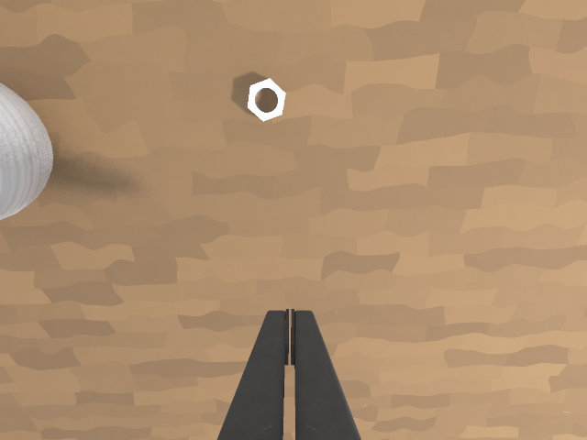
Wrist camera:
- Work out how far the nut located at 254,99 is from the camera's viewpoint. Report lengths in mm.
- Approx. 139 millimeters
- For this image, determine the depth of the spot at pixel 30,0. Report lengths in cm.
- Approx. 13.1 centimeters
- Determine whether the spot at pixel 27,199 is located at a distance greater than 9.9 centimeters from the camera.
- Yes
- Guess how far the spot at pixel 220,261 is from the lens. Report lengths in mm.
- Approx. 180 millimeters
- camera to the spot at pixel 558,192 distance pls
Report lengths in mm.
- Approx. 165 millimeters
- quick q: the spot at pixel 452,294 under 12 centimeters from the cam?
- No
